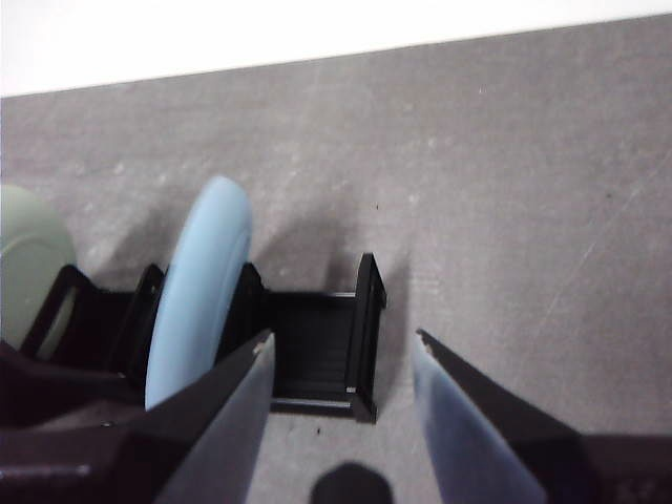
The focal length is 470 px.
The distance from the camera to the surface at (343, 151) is 57.4 centimetres.
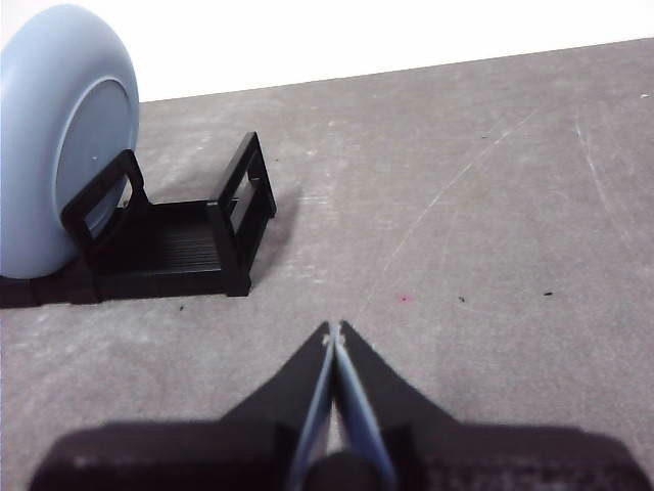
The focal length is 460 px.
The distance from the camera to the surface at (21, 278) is 32.2 centimetres.
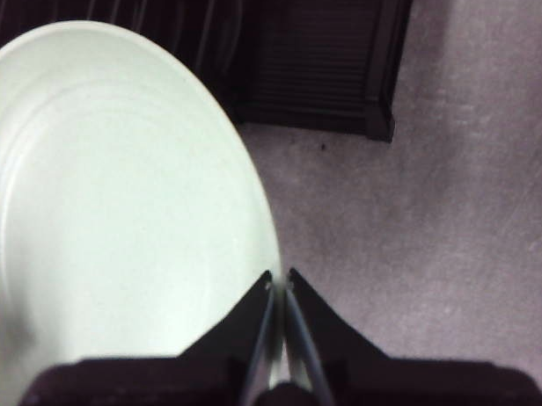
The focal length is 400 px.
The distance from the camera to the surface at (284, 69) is 30.6 centimetres.
